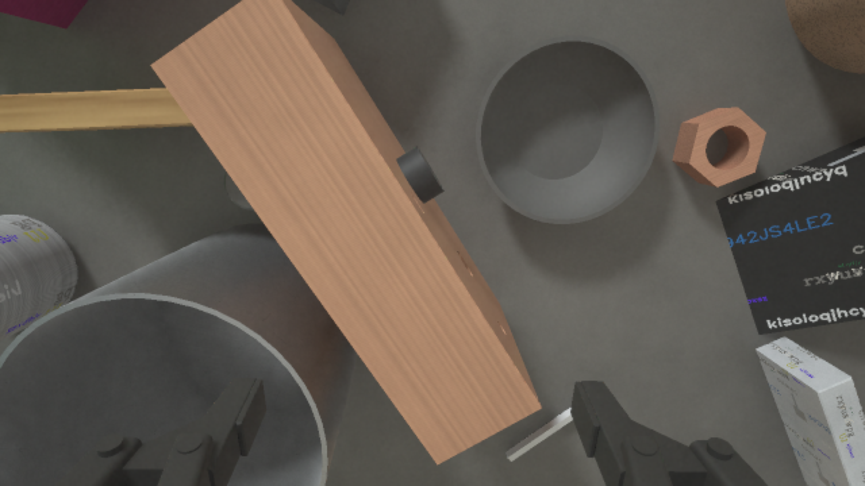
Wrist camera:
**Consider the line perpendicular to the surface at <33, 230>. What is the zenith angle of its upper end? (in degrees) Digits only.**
90

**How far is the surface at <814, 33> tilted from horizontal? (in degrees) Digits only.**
86

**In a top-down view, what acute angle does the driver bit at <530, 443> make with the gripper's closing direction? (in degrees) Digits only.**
40

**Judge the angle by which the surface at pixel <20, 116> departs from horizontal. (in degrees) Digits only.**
0

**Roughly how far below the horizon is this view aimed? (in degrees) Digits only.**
76

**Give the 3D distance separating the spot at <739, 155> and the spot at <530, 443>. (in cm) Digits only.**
22

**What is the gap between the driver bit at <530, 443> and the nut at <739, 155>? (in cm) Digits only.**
16

